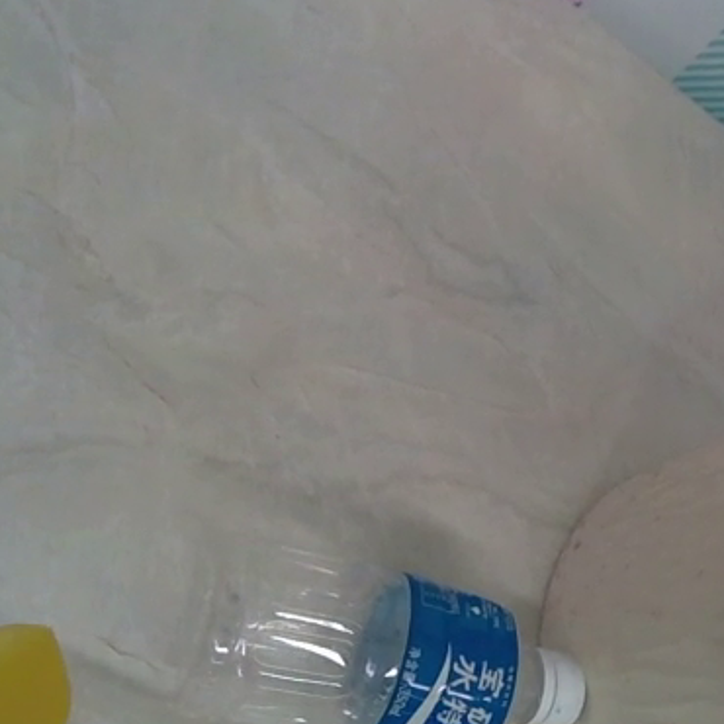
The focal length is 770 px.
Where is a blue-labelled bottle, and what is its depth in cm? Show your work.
Position in the image: (321, 646)
Endpoints: (205, 624), (583, 698)
Size in pixels = √((583 − 205)² + (698 − 624)²) = 385 px
Physical size ≈ 15.7 cm
Distance = focal length × physical size / size in pixels = 770 × 15.7 / 385 = 31.4 cm
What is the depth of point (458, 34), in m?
0.48
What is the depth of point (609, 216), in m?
0.48
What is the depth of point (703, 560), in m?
0.27
